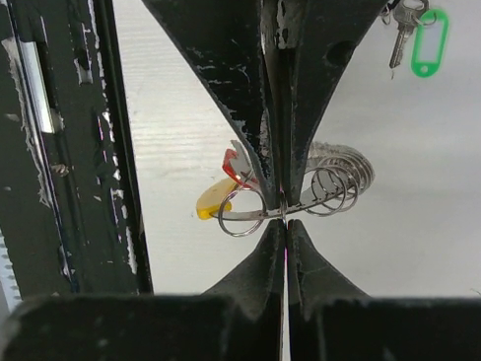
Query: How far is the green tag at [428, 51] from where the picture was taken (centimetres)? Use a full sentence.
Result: The range from the camera to the green tag at [428, 51] is 29.1 centimetres.
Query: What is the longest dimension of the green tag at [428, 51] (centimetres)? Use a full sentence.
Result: The object referred to as the green tag at [428, 51] is roughly 4.9 centimetres long.
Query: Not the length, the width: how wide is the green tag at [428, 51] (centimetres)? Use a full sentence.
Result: Side to side, the width of the green tag at [428, 51] is about 2.3 centimetres.
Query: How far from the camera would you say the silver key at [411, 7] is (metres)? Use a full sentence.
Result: In this image, the depth of the silver key at [411, 7] is roughly 0.281 metres.
